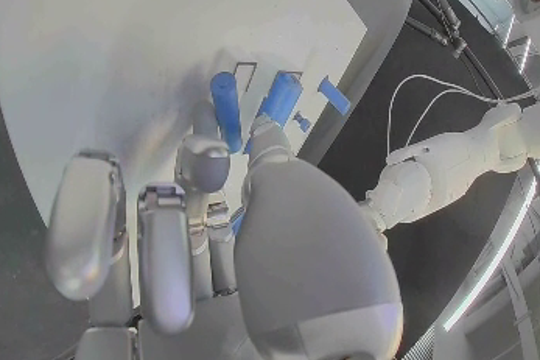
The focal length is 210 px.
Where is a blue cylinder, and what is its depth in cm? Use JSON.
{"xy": [285, 88], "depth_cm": 14.5}
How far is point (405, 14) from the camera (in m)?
0.450
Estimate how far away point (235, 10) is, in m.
0.105
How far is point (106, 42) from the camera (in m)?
0.068
